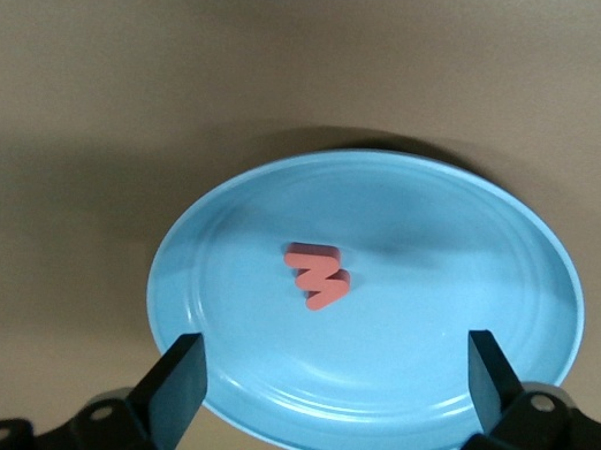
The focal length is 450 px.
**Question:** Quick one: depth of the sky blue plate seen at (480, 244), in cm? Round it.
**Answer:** 20 centimetres

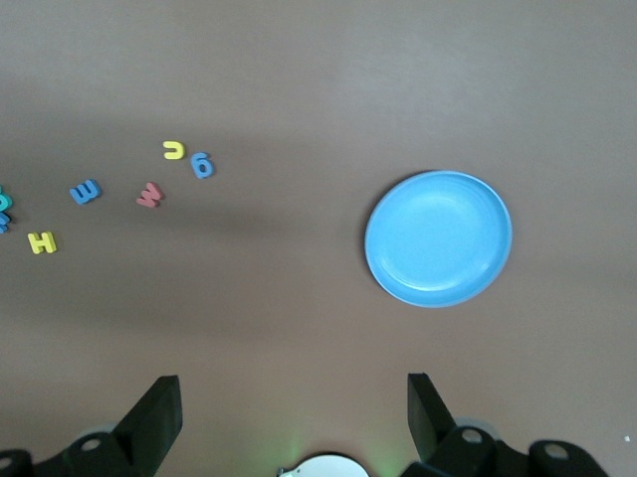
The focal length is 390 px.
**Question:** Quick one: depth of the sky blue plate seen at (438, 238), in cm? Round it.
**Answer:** 54 centimetres

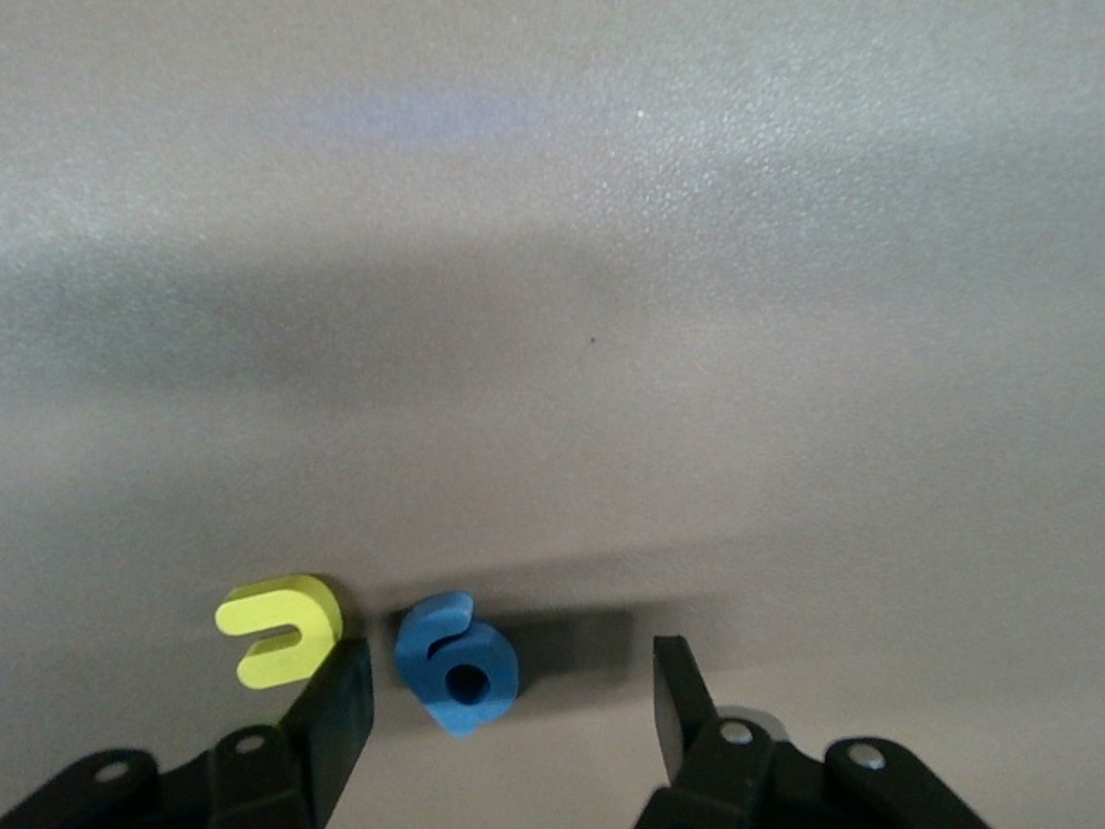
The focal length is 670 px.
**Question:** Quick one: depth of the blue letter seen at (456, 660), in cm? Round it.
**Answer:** 15 centimetres

